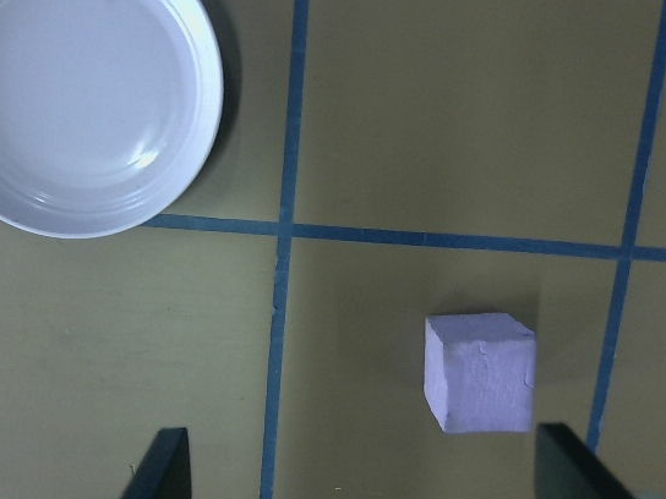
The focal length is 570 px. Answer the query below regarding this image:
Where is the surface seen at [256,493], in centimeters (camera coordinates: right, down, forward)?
(-5.8, 18.6, 43.6)

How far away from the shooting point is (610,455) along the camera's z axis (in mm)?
433

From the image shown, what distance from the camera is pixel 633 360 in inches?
16.44

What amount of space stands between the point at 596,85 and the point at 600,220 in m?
0.092

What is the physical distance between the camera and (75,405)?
0.419 meters

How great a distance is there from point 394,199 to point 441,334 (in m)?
0.096

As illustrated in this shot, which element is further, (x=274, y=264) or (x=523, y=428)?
(x=274, y=264)

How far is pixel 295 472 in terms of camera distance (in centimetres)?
43.3

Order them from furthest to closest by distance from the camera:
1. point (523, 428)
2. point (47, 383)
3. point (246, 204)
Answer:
point (47, 383)
point (246, 204)
point (523, 428)

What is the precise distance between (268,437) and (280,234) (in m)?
0.155

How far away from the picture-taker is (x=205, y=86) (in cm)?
36.6

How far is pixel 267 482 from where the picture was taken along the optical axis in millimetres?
434

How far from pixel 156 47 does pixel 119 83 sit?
0.115 ft

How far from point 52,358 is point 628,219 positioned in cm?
42.3

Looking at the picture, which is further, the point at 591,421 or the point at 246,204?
the point at 591,421

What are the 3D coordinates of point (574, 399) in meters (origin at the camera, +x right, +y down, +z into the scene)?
(0.177, 0.110, 0.423)

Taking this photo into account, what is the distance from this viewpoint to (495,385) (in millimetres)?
356

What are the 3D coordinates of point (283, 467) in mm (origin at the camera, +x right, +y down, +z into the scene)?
(-38, 165, 432)

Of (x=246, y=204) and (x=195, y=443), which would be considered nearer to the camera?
(x=246, y=204)

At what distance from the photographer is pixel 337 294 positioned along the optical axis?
1.327 ft

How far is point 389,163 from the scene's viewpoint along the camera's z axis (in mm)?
386

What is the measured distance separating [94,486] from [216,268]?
198mm

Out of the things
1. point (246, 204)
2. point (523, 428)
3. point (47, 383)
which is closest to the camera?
point (523, 428)
